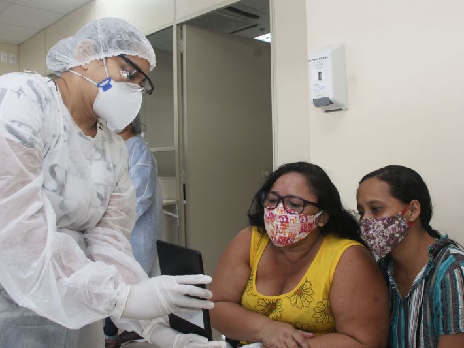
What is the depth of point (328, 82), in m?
1.676
